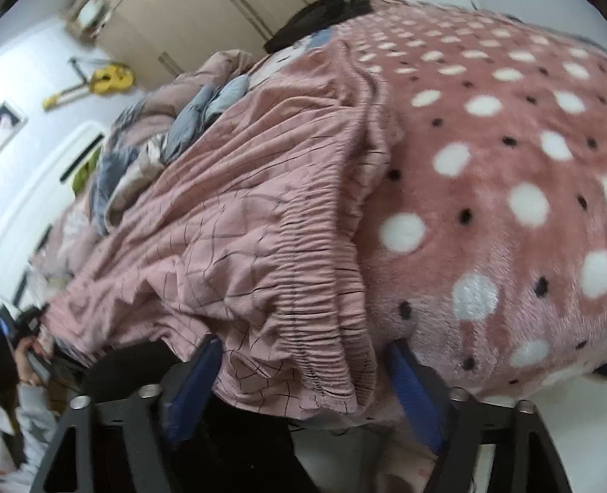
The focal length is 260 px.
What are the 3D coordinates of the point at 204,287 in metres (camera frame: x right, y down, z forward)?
(-0.050, 0.020, 0.126)

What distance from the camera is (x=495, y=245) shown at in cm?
7.8

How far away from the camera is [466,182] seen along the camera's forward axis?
0.09 m

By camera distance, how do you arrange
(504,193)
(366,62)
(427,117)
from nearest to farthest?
1. (504,193)
2. (427,117)
3. (366,62)

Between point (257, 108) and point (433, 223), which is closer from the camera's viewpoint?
point (433, 223)

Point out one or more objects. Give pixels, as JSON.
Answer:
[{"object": "plush pink blanket", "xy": [521, 172]}]

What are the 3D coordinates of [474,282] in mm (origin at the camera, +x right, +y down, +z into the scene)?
(62, 12, 80)

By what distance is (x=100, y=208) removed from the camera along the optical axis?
52.9 centimetres

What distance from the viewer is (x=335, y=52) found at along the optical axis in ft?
0.56

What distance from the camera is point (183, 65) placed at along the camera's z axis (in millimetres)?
1721

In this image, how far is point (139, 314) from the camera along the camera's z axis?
0.18 meters

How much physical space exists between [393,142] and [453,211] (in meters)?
0.05

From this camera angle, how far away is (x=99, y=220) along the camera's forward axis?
529 mm

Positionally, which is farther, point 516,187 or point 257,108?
point 257,108

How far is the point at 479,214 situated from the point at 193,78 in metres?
1.22

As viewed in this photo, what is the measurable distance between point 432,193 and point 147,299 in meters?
0.20

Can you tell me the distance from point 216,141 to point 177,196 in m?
0.10

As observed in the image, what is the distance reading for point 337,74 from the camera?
0.17 m
